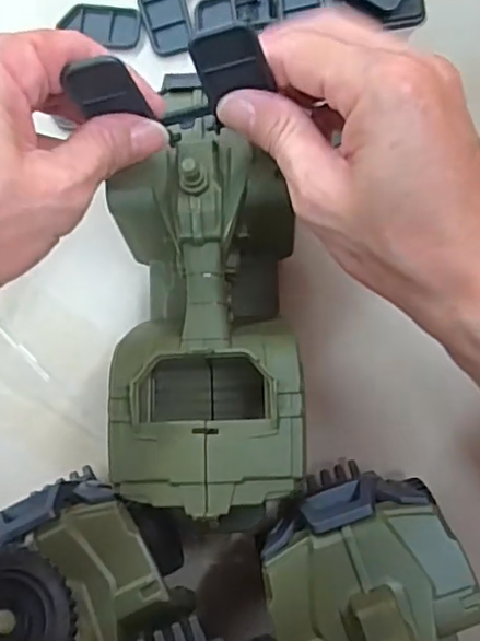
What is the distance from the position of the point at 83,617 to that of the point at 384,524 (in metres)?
0.120

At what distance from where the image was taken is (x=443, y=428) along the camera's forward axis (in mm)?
306

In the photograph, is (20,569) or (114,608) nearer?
(20,569)

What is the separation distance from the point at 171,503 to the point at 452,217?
0.148m

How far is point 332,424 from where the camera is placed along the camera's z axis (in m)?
0.318

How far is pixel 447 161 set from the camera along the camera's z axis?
19.9 centimetres

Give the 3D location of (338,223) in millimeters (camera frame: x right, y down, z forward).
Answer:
(33, -32, 213)

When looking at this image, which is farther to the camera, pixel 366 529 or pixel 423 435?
pixel 423 435

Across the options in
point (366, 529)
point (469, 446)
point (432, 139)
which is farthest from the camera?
point (469, 446)

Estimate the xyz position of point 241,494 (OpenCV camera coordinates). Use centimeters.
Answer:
(0.1, 6.8, 25.0)

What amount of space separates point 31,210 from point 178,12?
0.205 metres

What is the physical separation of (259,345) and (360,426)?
84mm

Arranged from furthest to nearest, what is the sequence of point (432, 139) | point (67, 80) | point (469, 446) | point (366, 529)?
point (469, 446)
point (366, 529)
point (67, 80)
point (432, 139)

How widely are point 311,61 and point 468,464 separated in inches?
7.80

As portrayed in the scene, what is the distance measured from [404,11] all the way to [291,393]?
21.7 cm

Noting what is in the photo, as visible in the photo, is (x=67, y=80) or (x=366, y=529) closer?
(x=67, y=80)

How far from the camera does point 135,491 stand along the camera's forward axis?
0.254 meters

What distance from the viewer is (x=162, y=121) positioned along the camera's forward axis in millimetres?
241

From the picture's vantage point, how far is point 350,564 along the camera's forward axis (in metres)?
0.242

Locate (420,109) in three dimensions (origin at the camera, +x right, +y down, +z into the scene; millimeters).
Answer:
(55, -64, 197)

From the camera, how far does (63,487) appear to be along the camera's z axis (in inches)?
10.57

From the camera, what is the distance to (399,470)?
31.1 cm

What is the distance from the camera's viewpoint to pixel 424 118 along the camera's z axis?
0.646 ft
